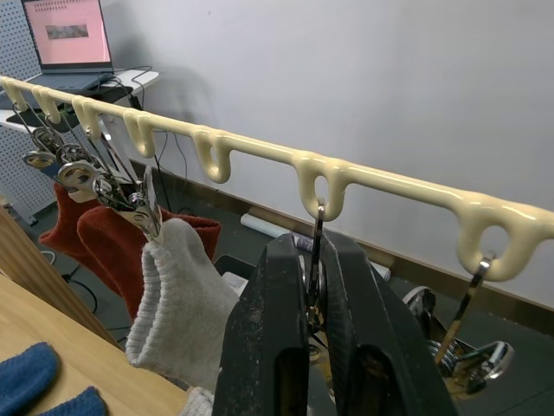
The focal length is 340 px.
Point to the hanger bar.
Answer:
(261, 148)

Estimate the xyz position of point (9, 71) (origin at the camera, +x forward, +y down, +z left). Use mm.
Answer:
(1237, -498, 996)

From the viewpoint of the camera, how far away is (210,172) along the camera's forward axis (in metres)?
0.136

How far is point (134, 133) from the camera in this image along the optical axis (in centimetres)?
14.1

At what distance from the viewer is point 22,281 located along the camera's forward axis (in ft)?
1.463

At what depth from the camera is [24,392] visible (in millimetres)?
307

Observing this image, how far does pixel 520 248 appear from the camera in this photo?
0.286 feet

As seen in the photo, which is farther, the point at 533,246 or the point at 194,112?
the point at 194,112

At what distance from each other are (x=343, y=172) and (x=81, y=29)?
132.4 cm

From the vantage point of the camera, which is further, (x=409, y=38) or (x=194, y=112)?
(x=194, y=112)

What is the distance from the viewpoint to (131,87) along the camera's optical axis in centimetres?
101.3

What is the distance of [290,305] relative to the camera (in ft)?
0.217

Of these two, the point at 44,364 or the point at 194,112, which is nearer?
the point at 44,364

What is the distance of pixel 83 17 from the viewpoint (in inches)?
42.45

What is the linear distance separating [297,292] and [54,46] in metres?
1.437

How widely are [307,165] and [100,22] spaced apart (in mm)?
1264

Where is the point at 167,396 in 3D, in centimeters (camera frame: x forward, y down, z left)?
(30.4, 17.4, 10.1)

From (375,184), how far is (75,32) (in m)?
1.350
